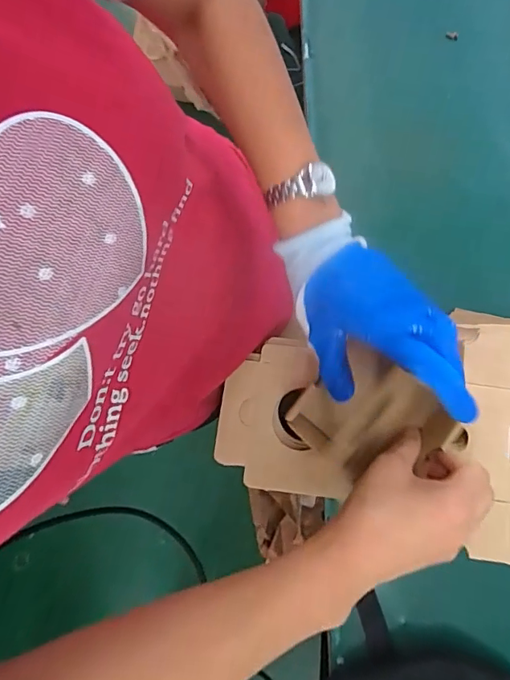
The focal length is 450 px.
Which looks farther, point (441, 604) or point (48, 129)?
point (441, 604)

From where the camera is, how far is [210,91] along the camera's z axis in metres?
0.322

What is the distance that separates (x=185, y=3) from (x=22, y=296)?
234 millimetres

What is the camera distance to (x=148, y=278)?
25.6 centimetres

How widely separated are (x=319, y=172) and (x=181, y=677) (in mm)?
317

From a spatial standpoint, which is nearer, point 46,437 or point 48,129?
point 48,129

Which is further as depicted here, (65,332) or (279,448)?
(279,448)

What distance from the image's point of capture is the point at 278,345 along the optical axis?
1.426ft

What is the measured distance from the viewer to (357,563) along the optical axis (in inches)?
13.01

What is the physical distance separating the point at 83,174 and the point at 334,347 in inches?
8.22

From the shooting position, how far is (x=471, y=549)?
0.411m

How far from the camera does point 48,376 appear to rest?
216mm

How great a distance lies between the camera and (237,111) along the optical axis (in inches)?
12.95

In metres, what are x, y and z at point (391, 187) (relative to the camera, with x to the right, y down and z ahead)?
(0.201, -0.228, 0.608)

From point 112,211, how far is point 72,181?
2.2cm

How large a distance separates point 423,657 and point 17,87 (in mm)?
620

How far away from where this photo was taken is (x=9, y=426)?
21.1cm

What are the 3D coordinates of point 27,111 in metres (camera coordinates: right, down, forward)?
(-0.086, -0.090, 0.171)

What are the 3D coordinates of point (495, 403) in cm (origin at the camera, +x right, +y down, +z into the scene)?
(22.0, 5.2, 40.5)

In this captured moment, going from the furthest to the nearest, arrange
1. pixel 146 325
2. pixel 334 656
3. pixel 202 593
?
pixel 334 656 > pixel 202 593 > pixel 146 325

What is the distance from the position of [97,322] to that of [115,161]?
74 mm

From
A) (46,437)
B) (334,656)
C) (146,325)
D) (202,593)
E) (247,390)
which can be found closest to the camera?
(46,437)

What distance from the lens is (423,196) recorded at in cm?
59.2
